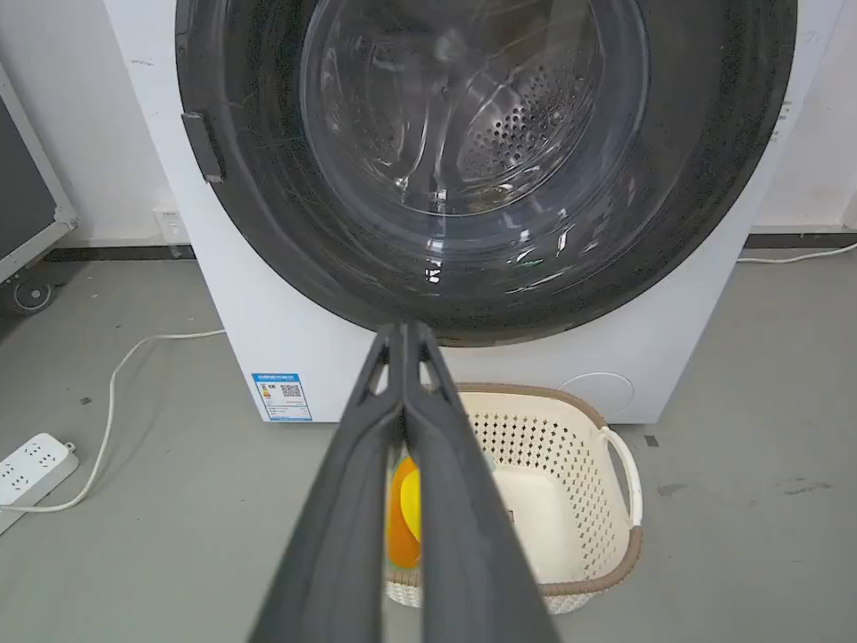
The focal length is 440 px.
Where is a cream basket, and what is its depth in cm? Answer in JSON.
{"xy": [544, 436], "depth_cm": 58.4}
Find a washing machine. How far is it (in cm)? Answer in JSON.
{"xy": [473, 166], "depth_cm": 45.3}
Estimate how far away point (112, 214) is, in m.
1.112
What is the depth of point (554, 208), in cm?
45.9
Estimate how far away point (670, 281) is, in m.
0.482
